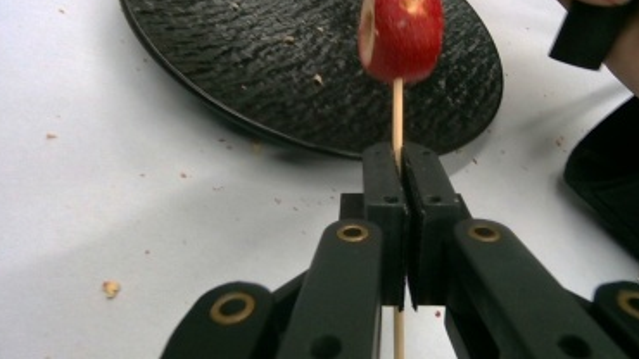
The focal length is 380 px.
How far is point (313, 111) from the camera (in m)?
0.165
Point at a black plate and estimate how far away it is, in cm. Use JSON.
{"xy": [244, 26], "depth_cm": 18.5}
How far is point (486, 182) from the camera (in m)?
0.198
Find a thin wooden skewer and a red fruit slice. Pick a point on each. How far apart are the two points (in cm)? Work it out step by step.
Thin wooden skewer: pixel (396, 147), depth ≈ 10.8 cm
Red fruit slice: pixel (401, 14), depth ≈ 9.4 cm
Gap in the image plane ≈ 3.3 cm
Depth gap = 10.8 - 9.4 = 1.4 cm
Straight-line distance = sqrt(gap in the image plane^2 + depth gap^2) = sqrt(3.3^2 + 1.4^2) = 3.6 cm
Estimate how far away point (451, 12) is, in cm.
25.4
